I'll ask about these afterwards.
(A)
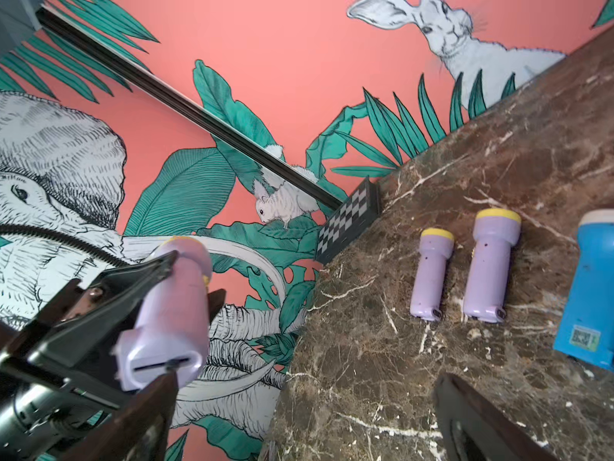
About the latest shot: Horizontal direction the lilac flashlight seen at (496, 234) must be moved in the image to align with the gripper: left.
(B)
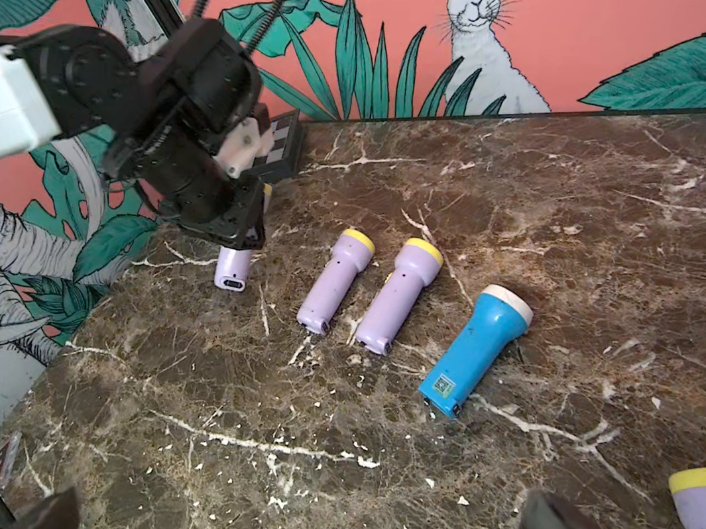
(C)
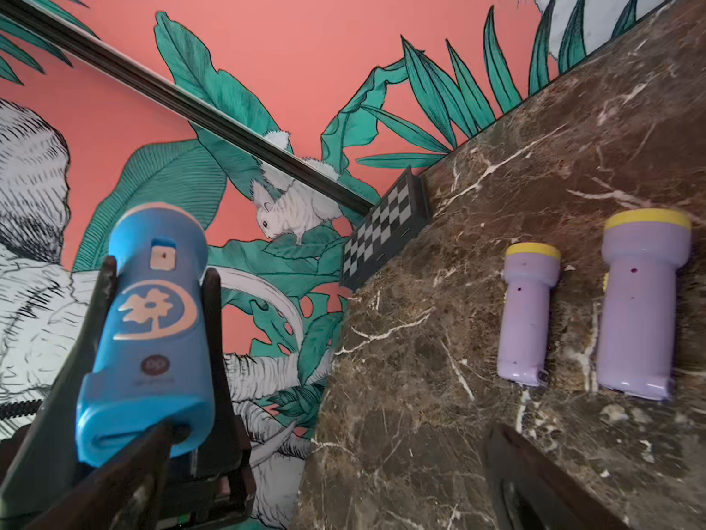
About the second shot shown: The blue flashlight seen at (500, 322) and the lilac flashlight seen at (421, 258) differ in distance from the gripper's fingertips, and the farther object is the lilac flashlight.
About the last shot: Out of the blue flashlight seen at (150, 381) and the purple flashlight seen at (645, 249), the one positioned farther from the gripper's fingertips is the purple flashlight.
